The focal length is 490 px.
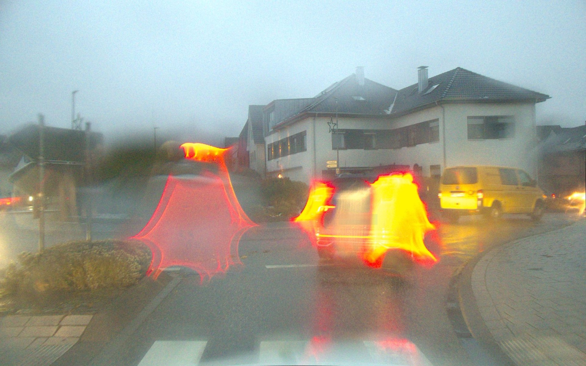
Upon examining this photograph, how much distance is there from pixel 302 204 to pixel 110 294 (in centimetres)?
1500

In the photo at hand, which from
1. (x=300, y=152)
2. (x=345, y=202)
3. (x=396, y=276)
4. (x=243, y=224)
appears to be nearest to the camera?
(x=396, y=276)

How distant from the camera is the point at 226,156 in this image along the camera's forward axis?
67816mm

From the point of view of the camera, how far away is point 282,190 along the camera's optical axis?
1918 centimetres

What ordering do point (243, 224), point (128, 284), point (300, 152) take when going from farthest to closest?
1. point (300, 152)
2. point (243, 224)
3. point (128, 284)

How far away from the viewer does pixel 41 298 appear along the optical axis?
6192 millimetres

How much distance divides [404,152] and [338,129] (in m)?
5.99

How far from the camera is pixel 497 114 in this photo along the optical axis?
123 feet

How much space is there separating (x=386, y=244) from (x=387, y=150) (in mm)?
36835

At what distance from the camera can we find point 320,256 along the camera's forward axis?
8.67 meters

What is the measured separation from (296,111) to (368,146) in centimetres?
870

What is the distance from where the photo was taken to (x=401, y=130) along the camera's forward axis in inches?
1689

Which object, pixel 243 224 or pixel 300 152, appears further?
pixel 300 152

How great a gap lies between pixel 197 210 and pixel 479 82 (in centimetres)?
2785

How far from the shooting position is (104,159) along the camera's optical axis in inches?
299

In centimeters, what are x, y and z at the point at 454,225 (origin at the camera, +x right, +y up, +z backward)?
(537, -149, -1688)

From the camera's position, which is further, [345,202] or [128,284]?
[345,202]

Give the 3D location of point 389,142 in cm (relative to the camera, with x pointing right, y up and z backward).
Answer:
(824, 320, -4431)

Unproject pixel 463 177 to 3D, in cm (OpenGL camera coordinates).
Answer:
(567, 7, -1686)

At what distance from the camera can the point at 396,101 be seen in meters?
46.8

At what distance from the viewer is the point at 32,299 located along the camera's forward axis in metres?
6.15

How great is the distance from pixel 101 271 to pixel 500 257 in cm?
661

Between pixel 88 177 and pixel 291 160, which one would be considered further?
pixel 291 160
